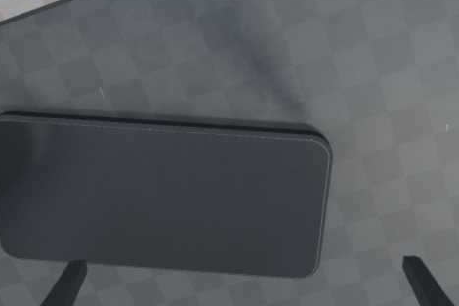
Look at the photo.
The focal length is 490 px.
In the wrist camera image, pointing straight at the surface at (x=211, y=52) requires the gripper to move up.
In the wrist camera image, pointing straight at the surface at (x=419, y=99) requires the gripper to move up.
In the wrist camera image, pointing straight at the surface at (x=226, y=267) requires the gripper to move down.
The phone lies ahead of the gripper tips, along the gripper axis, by 5.8 cm.
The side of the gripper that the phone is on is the left.
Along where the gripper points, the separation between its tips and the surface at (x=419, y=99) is 6.3 cm.
